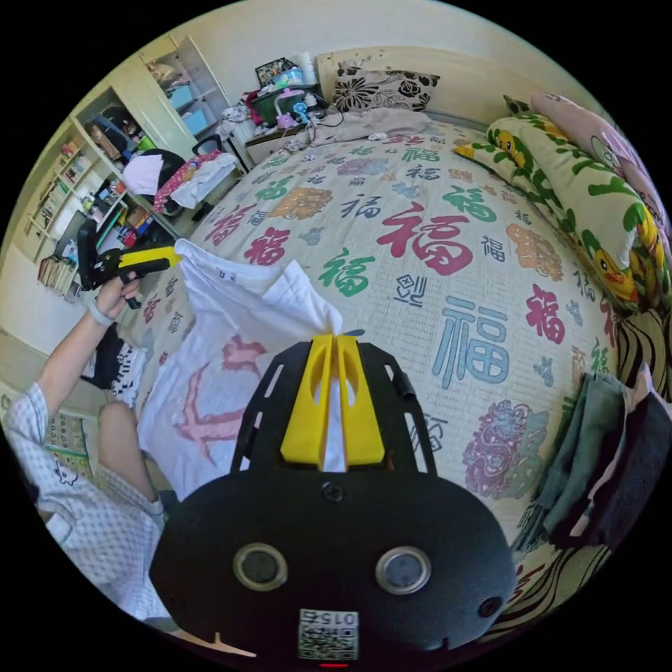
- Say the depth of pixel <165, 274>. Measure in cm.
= 69.2
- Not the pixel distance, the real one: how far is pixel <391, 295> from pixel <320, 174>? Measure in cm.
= 66.2
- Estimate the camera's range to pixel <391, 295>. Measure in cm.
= 39.8
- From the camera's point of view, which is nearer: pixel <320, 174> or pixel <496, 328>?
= pixel <496, 328>
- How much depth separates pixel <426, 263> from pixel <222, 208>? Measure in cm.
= 36.5
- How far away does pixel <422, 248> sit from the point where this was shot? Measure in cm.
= 41.9
